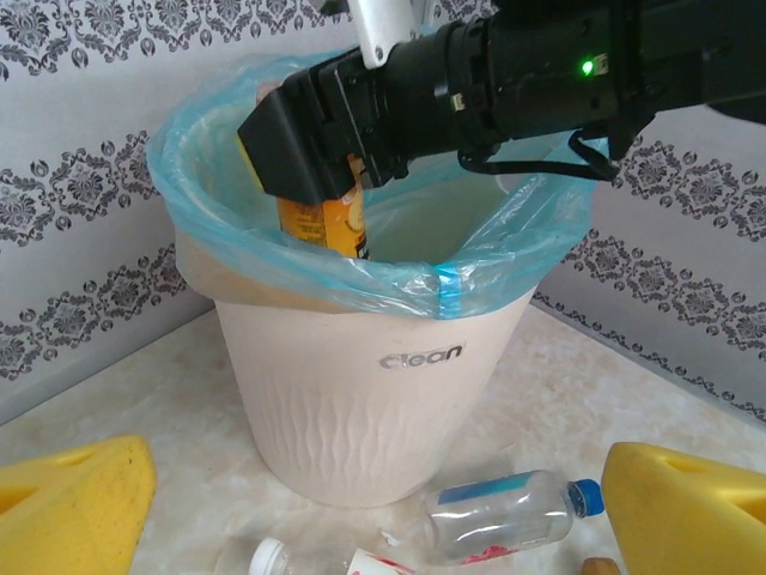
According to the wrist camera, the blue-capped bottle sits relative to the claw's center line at 26.6 cm down.
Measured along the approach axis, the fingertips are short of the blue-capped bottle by 19.9 cm.
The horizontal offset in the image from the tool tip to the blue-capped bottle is 10.5 cm to the right.
